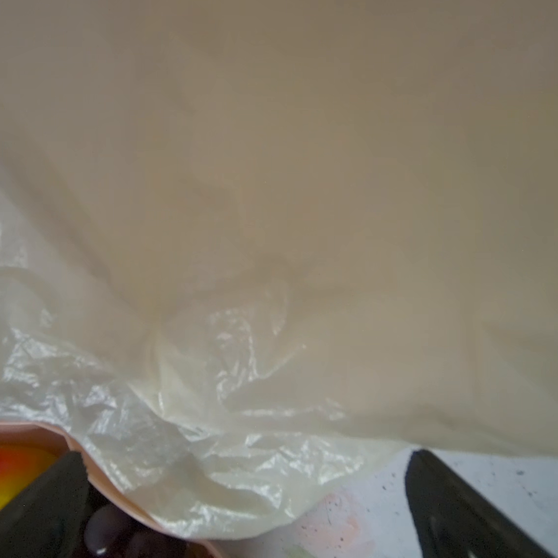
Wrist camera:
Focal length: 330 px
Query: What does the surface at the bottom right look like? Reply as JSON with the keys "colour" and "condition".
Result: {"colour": "white", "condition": "marked with specks and faint stains"}
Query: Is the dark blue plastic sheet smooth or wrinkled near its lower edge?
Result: Wrinkled, but it's pale cream, not dark blue.
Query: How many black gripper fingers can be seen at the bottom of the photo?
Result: Two black gripper fingers can be seen.
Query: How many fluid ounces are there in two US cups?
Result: Two US cups hold 16 US fluid ounces.
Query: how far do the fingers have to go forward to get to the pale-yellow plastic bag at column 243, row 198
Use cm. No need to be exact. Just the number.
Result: 8
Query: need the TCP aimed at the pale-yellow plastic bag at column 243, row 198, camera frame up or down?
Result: up
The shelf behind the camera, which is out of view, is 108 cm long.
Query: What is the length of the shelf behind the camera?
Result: 108 cm
